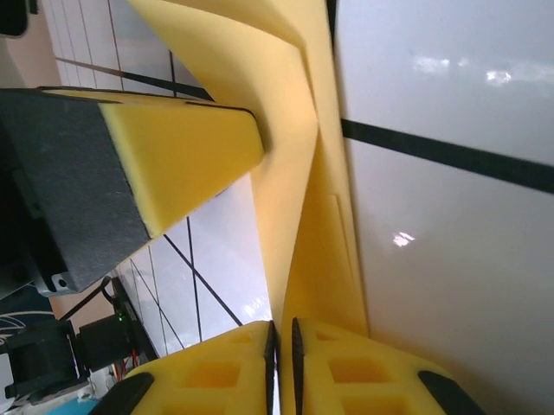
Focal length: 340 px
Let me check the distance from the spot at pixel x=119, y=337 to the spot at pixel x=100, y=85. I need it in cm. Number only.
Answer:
32.0
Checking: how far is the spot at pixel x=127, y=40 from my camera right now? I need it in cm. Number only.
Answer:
19.7
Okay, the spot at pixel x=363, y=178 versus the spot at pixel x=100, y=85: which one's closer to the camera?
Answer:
spot at pixel x=363, y=178
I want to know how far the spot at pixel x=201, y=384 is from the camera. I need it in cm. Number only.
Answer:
7.1
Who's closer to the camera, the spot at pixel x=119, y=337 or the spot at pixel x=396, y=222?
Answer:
spot at pixel x=396, y=222
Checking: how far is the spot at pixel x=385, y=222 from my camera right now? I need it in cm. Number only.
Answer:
7.5
